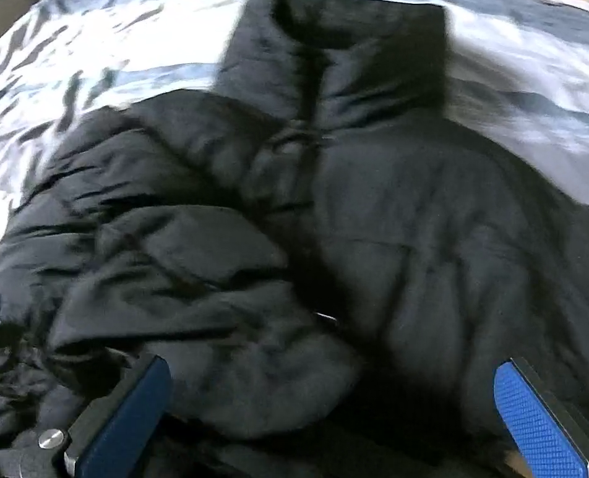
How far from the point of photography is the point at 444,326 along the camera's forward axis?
241mm

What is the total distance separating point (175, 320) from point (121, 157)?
158 millimetres

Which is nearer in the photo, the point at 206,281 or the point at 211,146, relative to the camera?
the point at 206,281

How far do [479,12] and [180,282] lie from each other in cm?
76.4

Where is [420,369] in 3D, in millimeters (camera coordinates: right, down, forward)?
(81, 85, 227)

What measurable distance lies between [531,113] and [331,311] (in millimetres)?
399

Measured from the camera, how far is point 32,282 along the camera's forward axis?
235mm

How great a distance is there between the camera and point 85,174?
0.283 m

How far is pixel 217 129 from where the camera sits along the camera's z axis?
352mm

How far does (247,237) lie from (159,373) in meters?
0.162

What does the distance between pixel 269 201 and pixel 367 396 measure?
18.3 cm

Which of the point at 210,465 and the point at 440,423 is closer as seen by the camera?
the point at 210,465

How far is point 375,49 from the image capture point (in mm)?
361

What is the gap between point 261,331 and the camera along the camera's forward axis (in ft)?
0.696

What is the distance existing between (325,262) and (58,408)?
0.237 metres

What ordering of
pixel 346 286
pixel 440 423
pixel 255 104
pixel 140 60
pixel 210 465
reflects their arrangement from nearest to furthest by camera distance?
1. pixel 210 465
2. pixel 440 423
3. pixel 346 286
4. pixel 255 104
5. pixel 140 60

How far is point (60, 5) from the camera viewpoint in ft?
2.495

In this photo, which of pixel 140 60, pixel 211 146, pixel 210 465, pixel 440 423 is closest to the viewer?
pixel 210 465

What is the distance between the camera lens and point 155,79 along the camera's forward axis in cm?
51.1

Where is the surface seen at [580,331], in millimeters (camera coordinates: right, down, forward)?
(217, 71, 225)

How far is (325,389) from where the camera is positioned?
0.607 feet

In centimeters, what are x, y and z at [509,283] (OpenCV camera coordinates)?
(15.7, 3.3, 24.7)

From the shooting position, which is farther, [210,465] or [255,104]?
[255,104]
